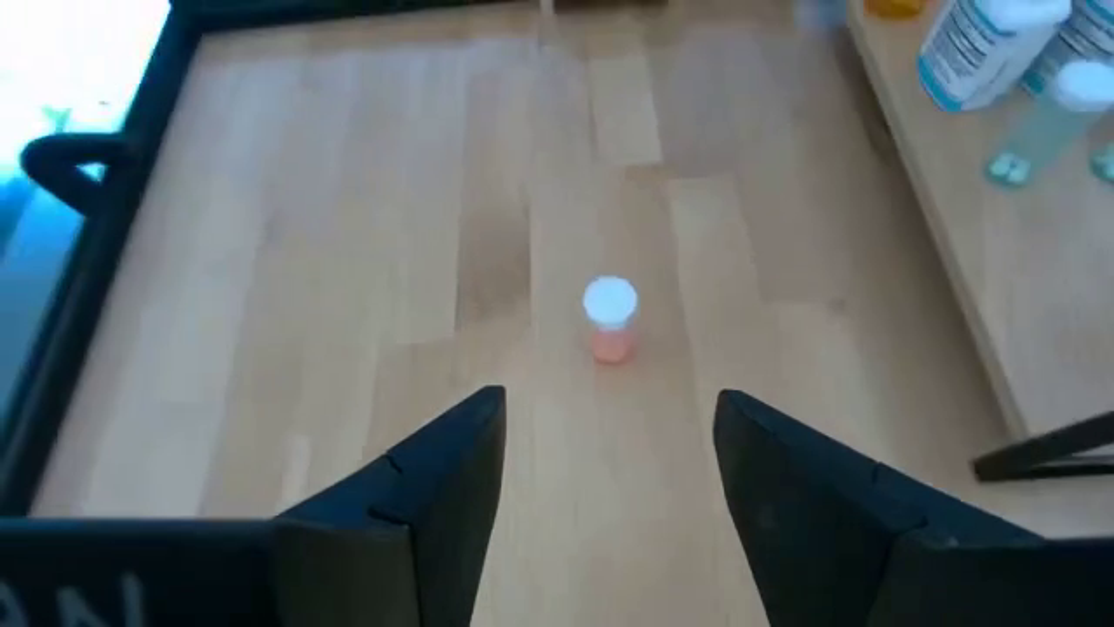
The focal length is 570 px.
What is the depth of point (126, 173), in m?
0.408
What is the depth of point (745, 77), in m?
0.418
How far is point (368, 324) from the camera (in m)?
0.353
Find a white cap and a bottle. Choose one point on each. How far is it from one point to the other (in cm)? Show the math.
White cap: at (610, 295), depth ≈ 27.7 cm
Bottle: at (1069, 107), depth ≈ 25.6 cm
Difference across the image ≈ 22.6 cm
Depth difference = 27.7 − 25.6 = 2.1 cm
Distance = √(difference across the image² + depth difference²) = √(22.6² + 2.1²) = 22.7 cm
